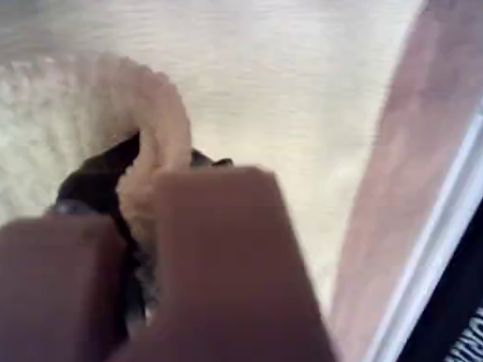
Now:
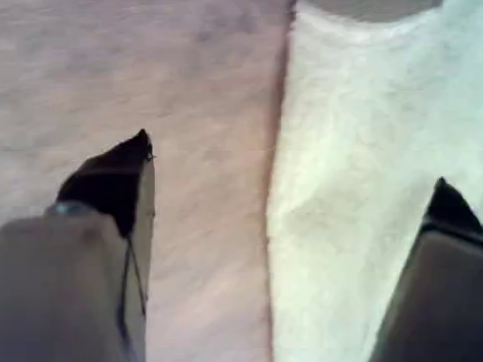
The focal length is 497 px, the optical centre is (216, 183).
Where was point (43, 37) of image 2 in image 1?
out of view
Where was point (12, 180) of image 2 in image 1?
out of view
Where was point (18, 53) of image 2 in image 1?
out of view
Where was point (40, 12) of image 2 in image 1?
out of view
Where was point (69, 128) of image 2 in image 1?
out of view
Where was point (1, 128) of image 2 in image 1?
out of view
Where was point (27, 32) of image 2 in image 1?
out of view
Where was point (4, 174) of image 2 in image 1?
out of view
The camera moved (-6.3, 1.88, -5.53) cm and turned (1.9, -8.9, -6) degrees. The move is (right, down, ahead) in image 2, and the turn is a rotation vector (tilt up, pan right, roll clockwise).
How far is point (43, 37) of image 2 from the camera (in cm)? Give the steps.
Same point in image 1: out of view, so can't triangulate
Depth ≈ 10.6 cm
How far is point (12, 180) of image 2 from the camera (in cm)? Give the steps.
Same point in image 1: out of view, so can't triangulate
Depth ≈ 12.1 cm
